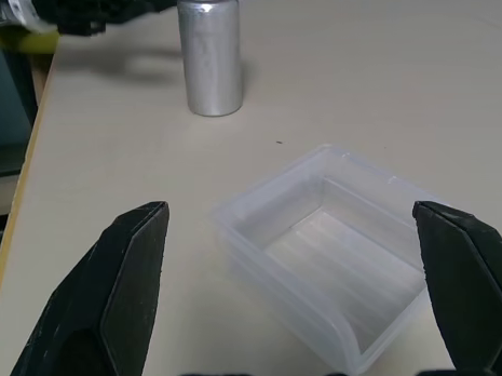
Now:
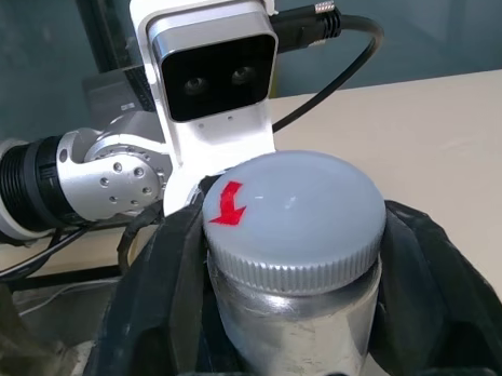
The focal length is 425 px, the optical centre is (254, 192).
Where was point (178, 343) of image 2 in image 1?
on the gripper
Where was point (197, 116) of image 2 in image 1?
out of view
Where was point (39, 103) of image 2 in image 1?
out of view
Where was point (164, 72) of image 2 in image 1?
out of view
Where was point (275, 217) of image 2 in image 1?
out of view
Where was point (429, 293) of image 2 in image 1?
on the gripper
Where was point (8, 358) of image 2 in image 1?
out of view
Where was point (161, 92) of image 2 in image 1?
out of view
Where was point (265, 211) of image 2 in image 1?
out of view
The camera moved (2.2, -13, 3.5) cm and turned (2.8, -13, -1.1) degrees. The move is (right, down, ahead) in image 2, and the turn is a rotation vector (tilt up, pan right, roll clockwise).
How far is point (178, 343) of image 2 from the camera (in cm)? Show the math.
In image 1: it moves with the camera, so can't triangulate
Depth by eye: about 8.2 cm
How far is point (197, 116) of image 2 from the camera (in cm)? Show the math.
In image 1: out of view, so can't triangulate
Depth by eye: about 19.5 cm
